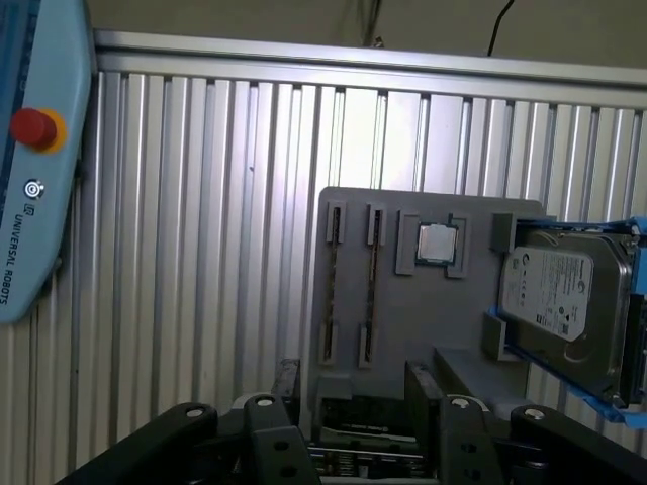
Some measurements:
How far is the ram seen at x=370, y=283 away from the silver chip seen at x=438, y=245, in m?
Answer: 0.070
Can you tell if the grey holder seen at x=405, y=324 is more than 0.2 m away from the camera? Write 1 for yes and 0 for no.
Answer: 1
What's the straight distance from the spot at x=309, y=375 over to the hard drive seen at x=556, y=298, in m?
Answer: 0.215
In this picture, how far from the camera is the spot at x=257, y=321, in m?
Answer: 0.379
Is the hard drive seen at x=556, y=298 out past 0.5 m from the camera? Write 1 for yes and 0 for no.
Answer: 0
